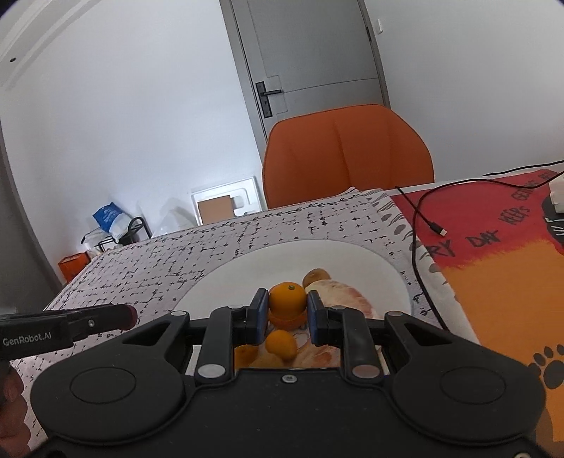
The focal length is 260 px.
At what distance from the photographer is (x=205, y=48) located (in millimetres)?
1302

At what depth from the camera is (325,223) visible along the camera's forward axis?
0.38 metres

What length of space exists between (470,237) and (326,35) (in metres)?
1.57

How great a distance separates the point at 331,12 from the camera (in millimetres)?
1191

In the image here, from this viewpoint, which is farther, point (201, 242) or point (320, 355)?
point (201, 242)

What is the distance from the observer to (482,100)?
610mm

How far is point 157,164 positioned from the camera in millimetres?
1649

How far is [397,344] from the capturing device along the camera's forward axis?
7.2 cm

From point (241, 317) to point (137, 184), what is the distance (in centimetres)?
199.6

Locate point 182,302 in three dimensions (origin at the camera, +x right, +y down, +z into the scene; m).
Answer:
(-0.104, 0.068, 0.235)

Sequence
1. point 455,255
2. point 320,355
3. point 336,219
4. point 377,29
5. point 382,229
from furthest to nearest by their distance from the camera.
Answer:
1. point 377,29
2. point 336,219
3. point 382,229
4. point 455,255
5. point 320,355

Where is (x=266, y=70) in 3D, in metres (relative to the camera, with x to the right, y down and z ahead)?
(-0.139, -0.985, 1.378)

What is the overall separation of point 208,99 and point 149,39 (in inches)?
27.15

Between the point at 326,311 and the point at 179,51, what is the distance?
1.85 metres

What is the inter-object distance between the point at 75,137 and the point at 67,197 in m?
0.57

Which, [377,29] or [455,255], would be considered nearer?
[455,255]

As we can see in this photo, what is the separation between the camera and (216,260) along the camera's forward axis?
365 mm

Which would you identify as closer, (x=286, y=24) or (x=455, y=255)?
(x=455, y=255)

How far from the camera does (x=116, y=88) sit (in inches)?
54.13

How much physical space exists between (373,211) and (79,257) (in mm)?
2478

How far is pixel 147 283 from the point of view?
0.35 metres

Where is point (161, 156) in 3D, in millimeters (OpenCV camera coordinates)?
(-892, -532, 1625)

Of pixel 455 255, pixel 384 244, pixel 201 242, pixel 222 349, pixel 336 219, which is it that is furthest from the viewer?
pixel 201 242
